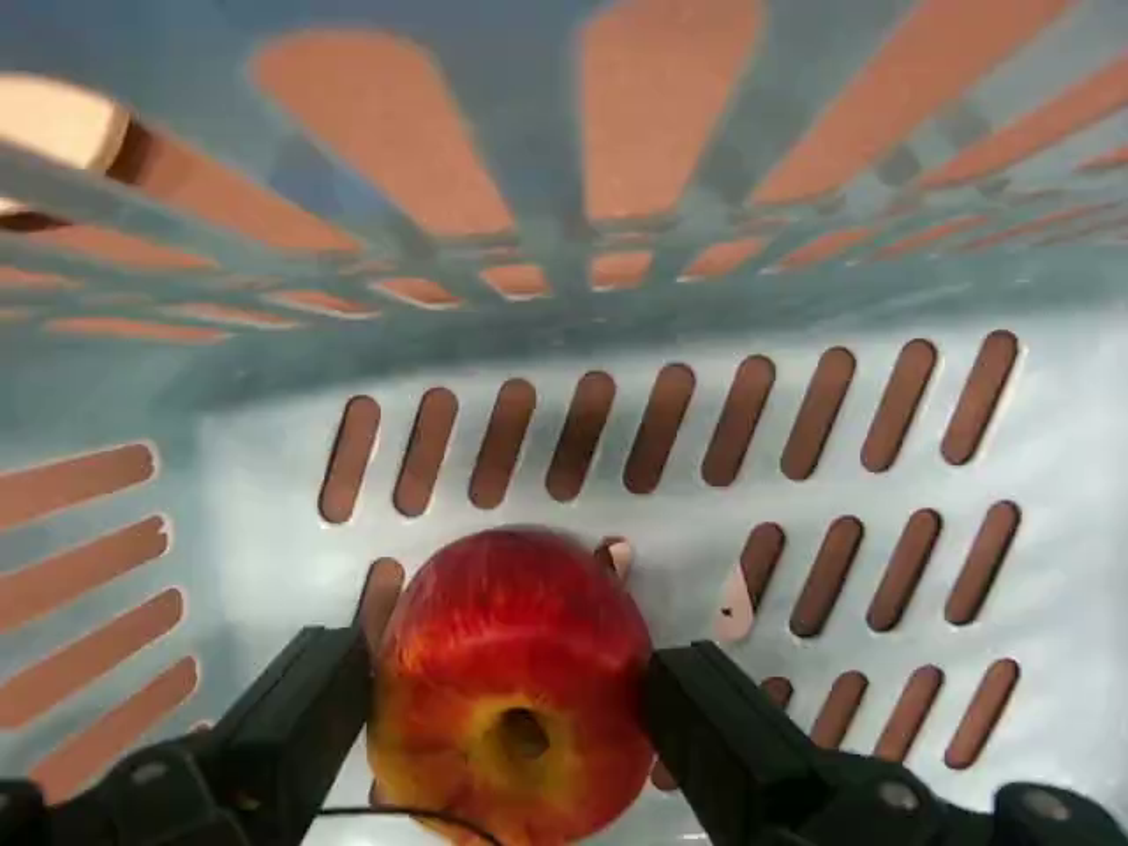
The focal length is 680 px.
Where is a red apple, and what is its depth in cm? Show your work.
Location: (508, 619)
Opposite edges: (374, 686), (638, 686)
Apparent size = 638 − 374 = 264 px
Physical size ≈ 5.3 cm
Depth = focal length × physical size / apparent size = 680 × 5.3 / 264 = 13.7 cm
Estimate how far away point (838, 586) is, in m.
0.19
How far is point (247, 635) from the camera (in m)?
0.20
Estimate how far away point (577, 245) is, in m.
0.10
